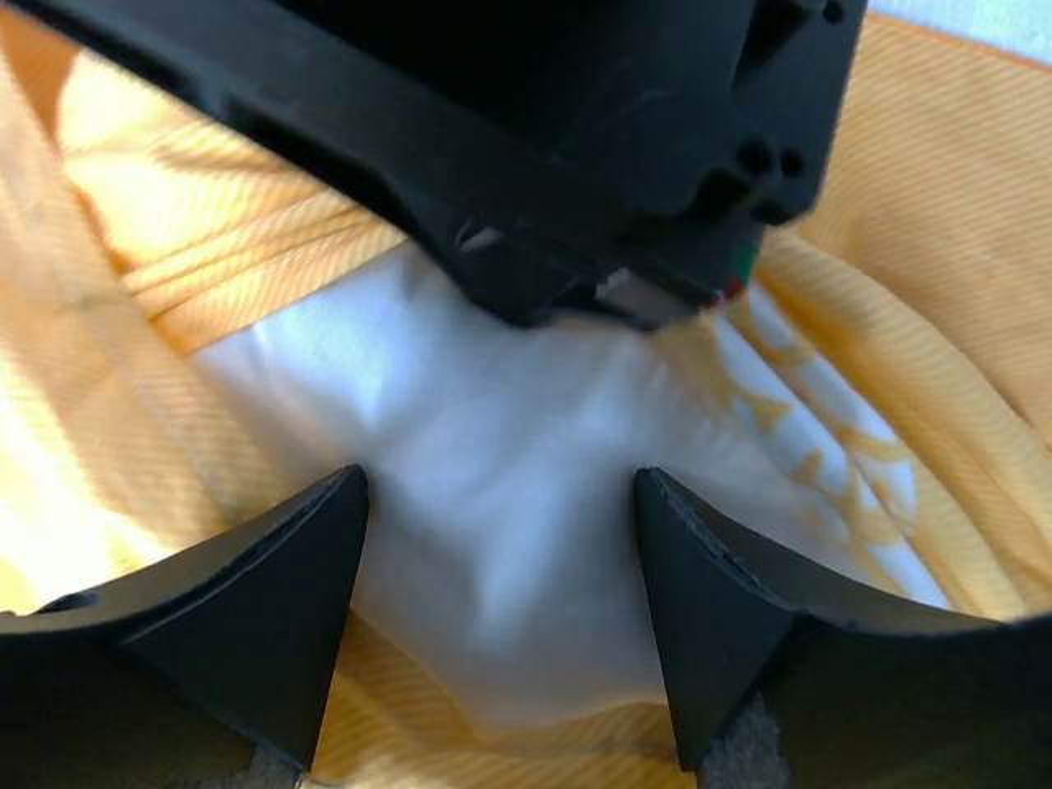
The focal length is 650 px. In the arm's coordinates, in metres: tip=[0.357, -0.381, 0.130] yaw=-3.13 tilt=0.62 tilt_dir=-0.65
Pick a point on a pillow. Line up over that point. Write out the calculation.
Pillow: pixel (508, 444)
Where the gripper would land: (500, 476)
Offset right in the picture ≈ -0.001 m
Offset up in the picture ≈ 0.006 m
Picture right, in the arm's axes = (cos(yaw), sin(yaw)) = (cos(-3.13), sin(-3.13)) = (-1.000, -0.012)
Picture up, in the arm's axes = (-sin(yaw), cos(yaw)) = (0.012, -1.000)
Move = offset right × picture right + offset up × picture up = -0.001 × (-1.000, -0.012) + 0.006 × (0.012, -1.000) = (0.001, -0.006) m
Target = tip + move = (0.357, -0.381) + (0.001, -0.006) = (0.358, -0.387) m
Length of the move = √(0.001² + (-0.006)²) = 0.006 m
Lined up before moving (within 0.02 m)? 0.006 < 0.02, so yes
